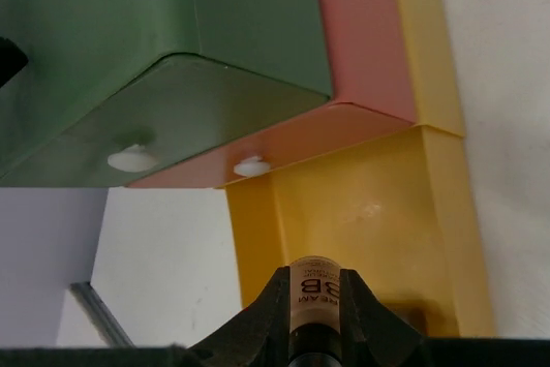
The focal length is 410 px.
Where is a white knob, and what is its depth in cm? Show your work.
Location: (133, 159)
Endpoints: (108, 158), (156, 158)
Apparent size = 156 - 108 = 48 px
Actual size ~ 2.0 cm
Distance = focal length * actual size / apparent size = 410 * 2.0 / 48 = 17.1 cm
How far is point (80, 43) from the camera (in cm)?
14.3
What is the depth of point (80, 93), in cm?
14.3
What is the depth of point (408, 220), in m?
0.299
